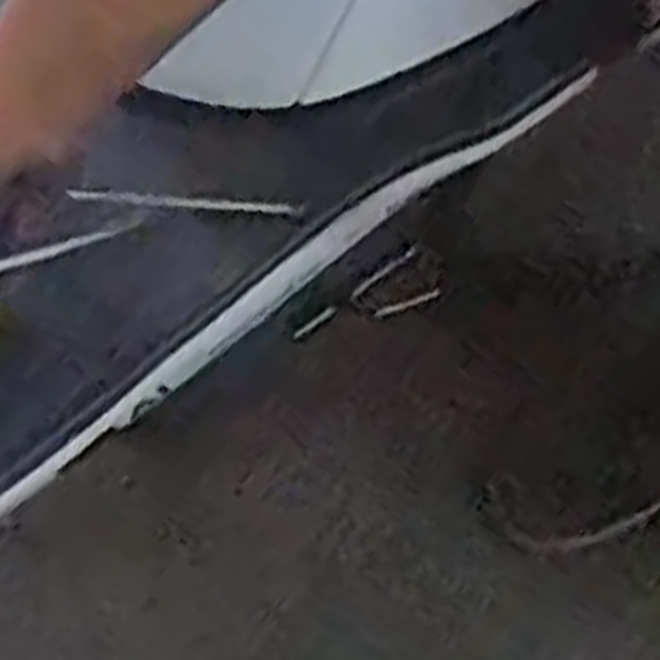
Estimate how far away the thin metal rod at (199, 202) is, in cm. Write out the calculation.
Edge pixels: (66, 195), (302, 213)
Actual span ≈ 13.2 cm
Span in the image = √((302 − 66)² + (213 − 195)²) = 237 px
Focal length ≈ 1150 px
Distance = focal length × actual span / span in the image = 1150 × 13.2 / 237 = 64.1 cm
